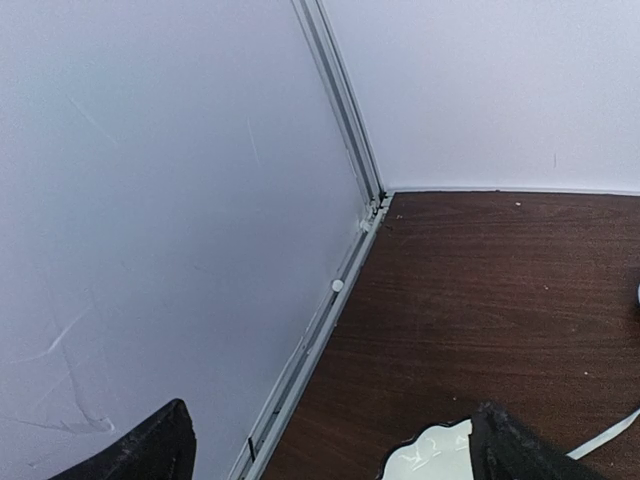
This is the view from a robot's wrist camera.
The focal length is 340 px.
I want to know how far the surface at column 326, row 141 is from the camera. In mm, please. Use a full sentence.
The range from the camera to the surface at column 326, row 141 is 474 mm.

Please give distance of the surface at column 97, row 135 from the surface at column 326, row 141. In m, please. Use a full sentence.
The surface at column 326, row 141 lies at a distance from the surface at column 97, row 135 of about 0.33 m.

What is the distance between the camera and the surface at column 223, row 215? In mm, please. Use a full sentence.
The estimated depth of the surface at column 223, row 215 from the camera is 313 mm.

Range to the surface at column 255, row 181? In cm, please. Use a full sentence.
The range from the camera to the surface at column 255, row 181 is 35 cm.

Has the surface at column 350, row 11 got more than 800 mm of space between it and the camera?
nope

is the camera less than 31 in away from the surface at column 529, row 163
yep

